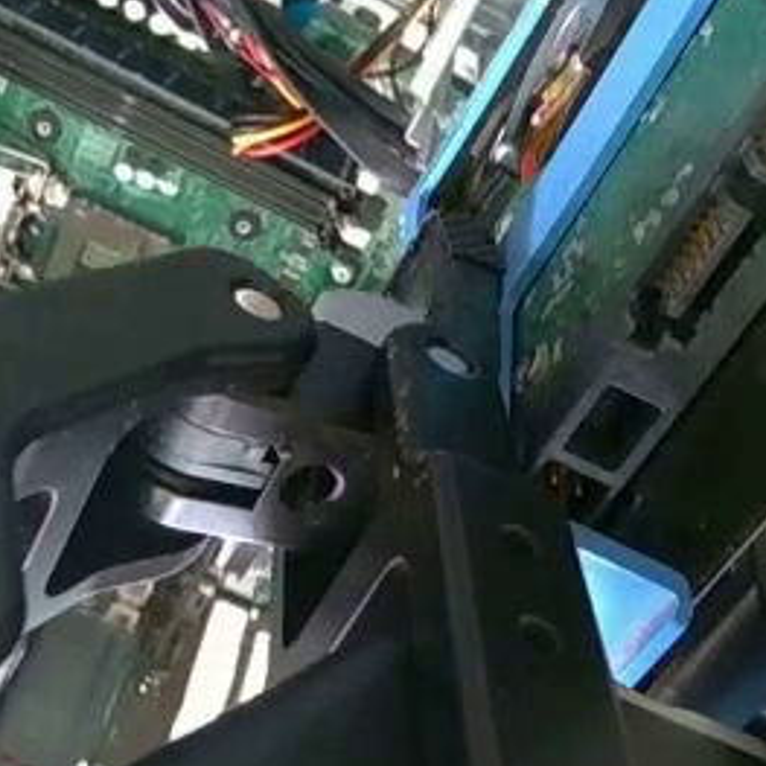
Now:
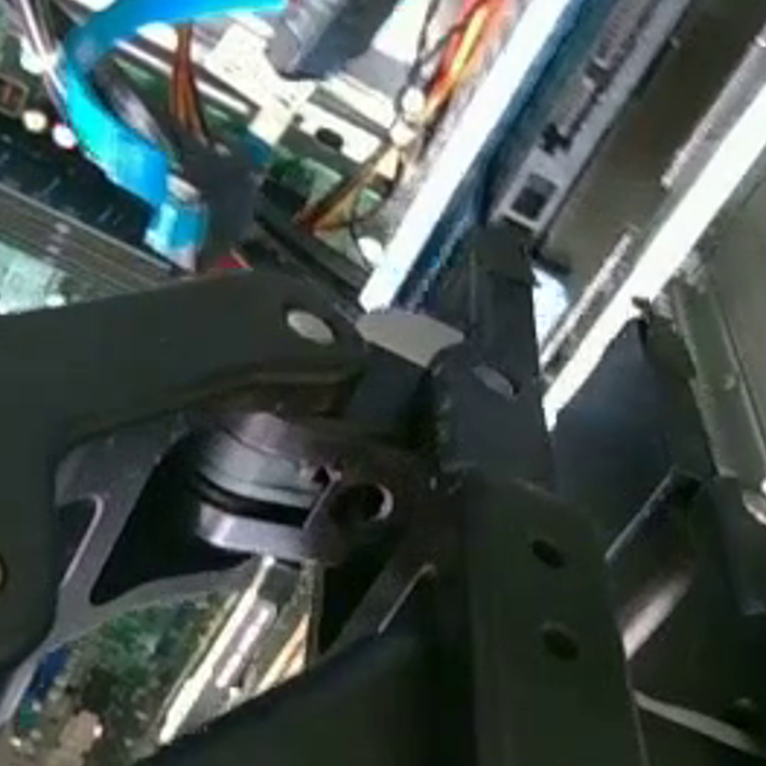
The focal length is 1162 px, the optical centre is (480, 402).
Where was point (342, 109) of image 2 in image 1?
out of view
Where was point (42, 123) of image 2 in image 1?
out of view
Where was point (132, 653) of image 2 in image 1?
hidden
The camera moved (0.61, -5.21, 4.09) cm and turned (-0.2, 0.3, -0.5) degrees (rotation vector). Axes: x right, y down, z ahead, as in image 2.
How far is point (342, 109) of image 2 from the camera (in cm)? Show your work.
Match in image 1: out of view, so can't triangulate
Depth ≈ 34.1 cm
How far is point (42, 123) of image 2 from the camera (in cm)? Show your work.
Match in image 1: out of view, so can't triangulate
Depth ≈ 32.5 cm
